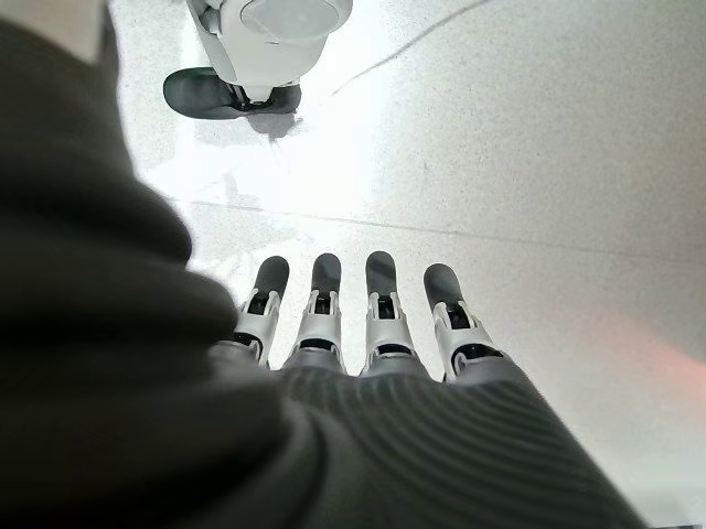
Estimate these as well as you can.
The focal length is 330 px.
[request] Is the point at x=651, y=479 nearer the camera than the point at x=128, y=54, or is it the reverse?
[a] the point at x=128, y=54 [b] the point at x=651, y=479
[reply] [a] the point at x=128, y=54
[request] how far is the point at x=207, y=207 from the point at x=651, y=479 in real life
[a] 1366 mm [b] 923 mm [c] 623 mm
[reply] [a] 1366 mm
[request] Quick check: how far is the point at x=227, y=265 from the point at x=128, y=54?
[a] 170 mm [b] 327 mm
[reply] [b] 327 mm
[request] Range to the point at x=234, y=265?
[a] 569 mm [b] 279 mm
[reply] [a] 569 mm
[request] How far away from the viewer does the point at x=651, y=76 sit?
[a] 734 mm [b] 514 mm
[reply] [b] 514 mm
